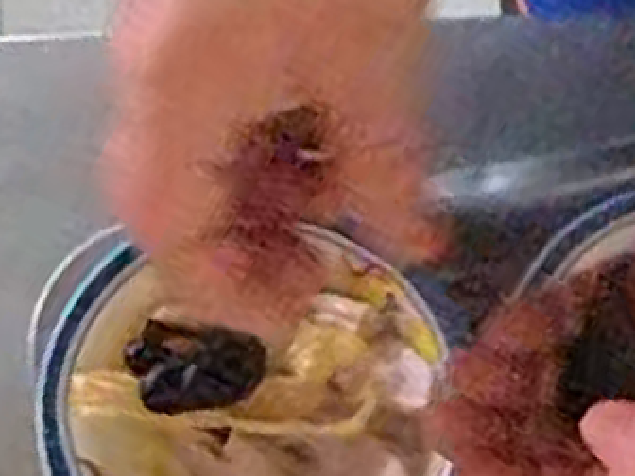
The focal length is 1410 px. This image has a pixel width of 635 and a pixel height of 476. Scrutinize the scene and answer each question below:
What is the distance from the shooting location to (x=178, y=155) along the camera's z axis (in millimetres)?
339

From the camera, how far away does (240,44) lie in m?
0.334

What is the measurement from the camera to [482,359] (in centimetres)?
38.6

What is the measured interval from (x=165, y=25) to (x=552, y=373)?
140 mm

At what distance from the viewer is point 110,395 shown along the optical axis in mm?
419

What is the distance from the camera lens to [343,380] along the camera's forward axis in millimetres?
433

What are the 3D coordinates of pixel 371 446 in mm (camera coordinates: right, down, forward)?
(17, 64, 431)

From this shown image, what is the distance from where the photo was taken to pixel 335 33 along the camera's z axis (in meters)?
0.336

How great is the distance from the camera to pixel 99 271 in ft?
1.417

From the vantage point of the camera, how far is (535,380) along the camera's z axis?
38.0 centimetres

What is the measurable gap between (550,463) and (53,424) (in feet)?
0.479

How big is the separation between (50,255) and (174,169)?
0.173m

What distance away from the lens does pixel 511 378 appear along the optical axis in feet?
1.253

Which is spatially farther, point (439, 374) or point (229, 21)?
point (439, 374)

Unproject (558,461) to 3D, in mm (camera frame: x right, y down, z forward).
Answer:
(64, 60, 369)

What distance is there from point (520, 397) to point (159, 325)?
11.3 cm

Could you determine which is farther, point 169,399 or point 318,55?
point 169,399

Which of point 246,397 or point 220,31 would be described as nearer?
point 220,31

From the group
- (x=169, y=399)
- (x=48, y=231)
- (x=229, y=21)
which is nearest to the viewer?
(x=229, y=21)

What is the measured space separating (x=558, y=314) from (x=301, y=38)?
0.361 ft

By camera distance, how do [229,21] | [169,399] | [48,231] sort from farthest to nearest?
1. [48,231]
2. [169,399]
3. [229,21]

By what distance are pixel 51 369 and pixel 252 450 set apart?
2.52 inches

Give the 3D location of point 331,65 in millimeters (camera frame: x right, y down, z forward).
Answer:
(3, -41, 337)
